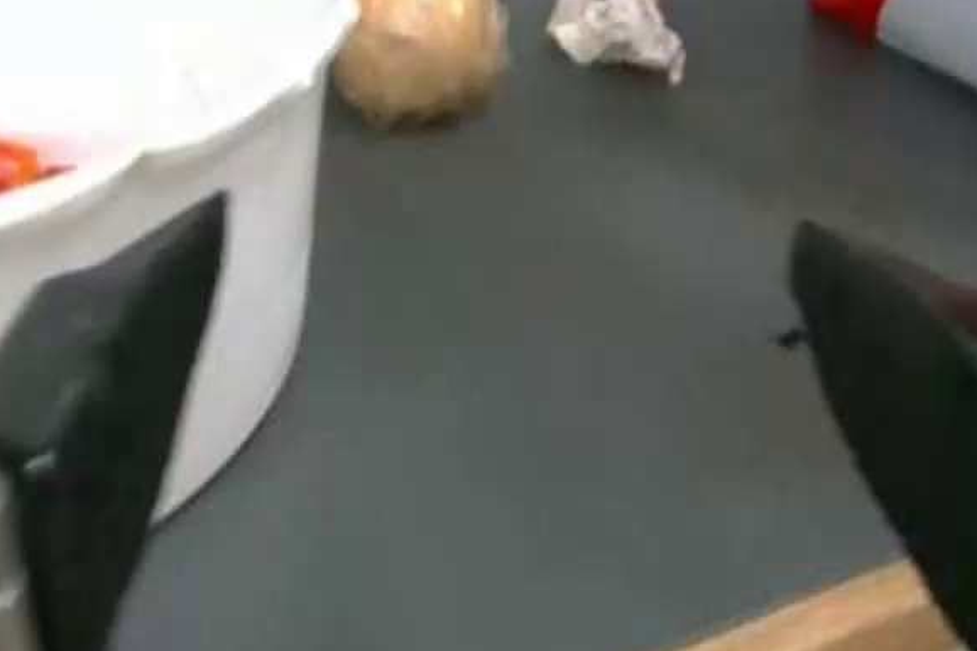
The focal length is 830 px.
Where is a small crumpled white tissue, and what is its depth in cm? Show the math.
Location: (619, 24)
Edges: (551, 8), (677, 34)
Size in pixels = √((677 − 551)² + (34 − 8)²) = 129 px
Real size ≈ 7.1 cm
Depth = focal length × real size / size in pixels = 830 × 7.1 / 129 = 45.7 cm
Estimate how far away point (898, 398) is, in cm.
10.4
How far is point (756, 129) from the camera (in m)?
0.399
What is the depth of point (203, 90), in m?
0.310
